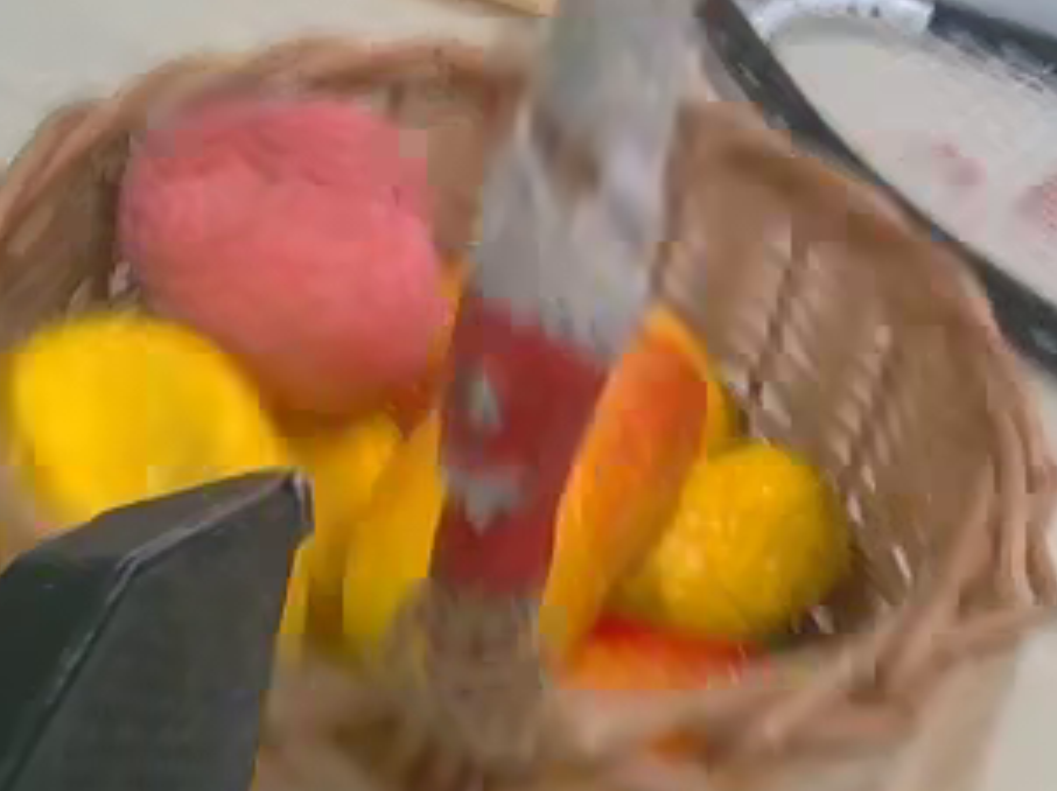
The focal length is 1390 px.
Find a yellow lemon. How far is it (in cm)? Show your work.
Location: (750, 551)
Edges: (676, 515), (813, 601)
Span in the image = sqrt((813 - 676)**2 + (601 - 515)**2) = 162 px
Real span ~ 3.5 cm
Distance = focal length * real span / span in the image = 1390 * 3.5 / 162 = 30.0 cm
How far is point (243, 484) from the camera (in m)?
0.096
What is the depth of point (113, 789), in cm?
7.0
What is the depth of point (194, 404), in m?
0.230
